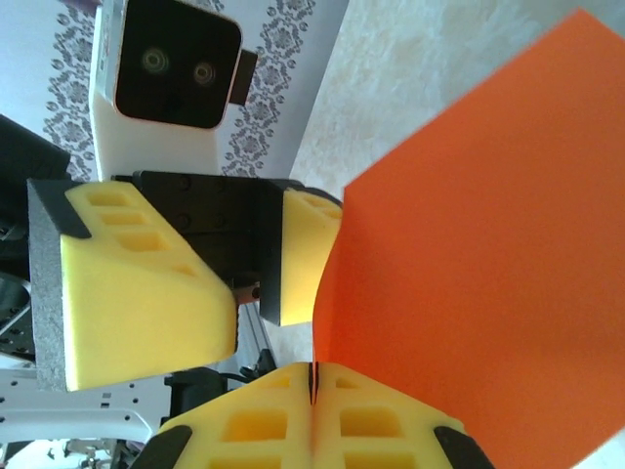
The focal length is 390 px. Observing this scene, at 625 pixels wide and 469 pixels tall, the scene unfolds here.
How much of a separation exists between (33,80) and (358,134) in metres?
0.46

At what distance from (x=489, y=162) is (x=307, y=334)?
393 millimetres

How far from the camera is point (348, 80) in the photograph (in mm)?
526

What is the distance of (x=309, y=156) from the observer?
602 millimetres

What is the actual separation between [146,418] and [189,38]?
40.8 cm

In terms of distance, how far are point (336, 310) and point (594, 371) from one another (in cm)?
8.3

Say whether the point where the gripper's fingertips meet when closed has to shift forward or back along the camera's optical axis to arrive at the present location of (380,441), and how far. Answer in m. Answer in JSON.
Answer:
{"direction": "back", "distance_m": 0.033}

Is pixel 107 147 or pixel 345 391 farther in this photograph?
pixel 107 147

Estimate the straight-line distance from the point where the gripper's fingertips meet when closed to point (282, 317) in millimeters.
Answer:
69

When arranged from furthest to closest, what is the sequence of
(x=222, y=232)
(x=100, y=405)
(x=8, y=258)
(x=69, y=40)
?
(x=69, y=40)
(x=100, y=405)
(x=8, y=258)
(x=222, y=232)

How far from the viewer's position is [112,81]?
0.13m

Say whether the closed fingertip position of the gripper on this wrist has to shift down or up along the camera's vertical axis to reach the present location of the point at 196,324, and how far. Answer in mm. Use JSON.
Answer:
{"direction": "up", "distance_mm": 17}

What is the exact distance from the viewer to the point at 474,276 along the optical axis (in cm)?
12.3

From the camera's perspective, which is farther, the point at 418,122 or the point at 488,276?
the point at 418,122

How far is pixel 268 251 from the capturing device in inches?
6.58

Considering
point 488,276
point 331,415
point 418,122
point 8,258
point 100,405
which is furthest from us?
point 100,405

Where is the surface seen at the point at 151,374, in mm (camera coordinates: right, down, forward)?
(-35, 29, 83)

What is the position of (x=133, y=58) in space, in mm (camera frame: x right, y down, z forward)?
(-61, -61, 129)

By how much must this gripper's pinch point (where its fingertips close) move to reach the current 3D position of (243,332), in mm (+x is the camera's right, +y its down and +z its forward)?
(-127, 137, 611)

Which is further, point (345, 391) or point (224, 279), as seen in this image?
point (224, 279)

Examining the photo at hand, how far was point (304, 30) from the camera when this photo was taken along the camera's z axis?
622 mm

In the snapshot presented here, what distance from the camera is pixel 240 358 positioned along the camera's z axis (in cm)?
68.2

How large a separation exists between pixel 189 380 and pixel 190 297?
427 millimetres

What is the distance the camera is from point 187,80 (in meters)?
0.14

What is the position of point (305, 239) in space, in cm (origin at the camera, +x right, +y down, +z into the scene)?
(-0.3, 0.0, 14.9)

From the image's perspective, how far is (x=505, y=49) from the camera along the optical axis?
11.27 inches

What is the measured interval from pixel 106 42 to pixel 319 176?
16.91 inches
